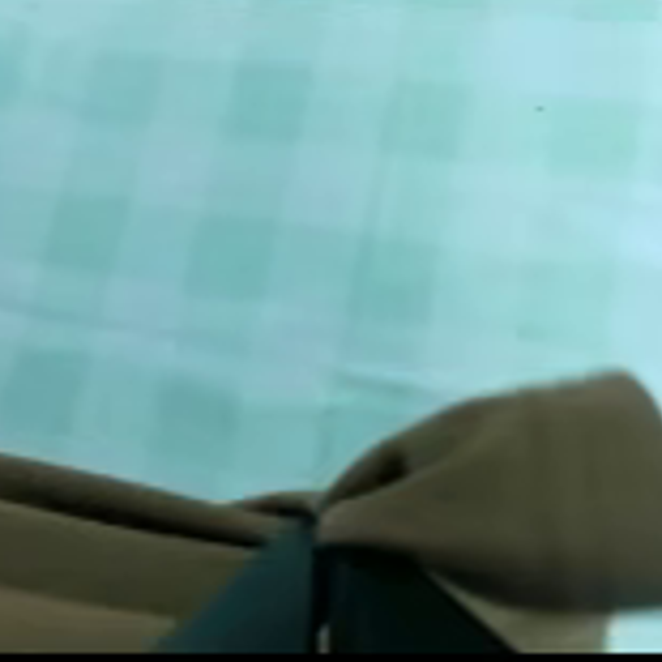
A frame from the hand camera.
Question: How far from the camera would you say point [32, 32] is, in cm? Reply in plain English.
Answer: Measured from the camera, point [32, 32] is 53 cm away.

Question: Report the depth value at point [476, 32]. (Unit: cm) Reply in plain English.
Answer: In camera coordinates, point [476, 32] has a depth of 49 cm.

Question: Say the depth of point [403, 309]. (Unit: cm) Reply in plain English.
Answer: Point [403, 309] is at a depth of 46 cm.

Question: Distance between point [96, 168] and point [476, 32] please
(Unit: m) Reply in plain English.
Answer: The actual distance between point [96, 168] and point [476, 32] is close to 0.20 m.

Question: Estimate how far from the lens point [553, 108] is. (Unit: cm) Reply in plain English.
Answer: The range from the camera to point [553, 108] is 47 cm.

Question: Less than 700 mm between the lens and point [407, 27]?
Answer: yes

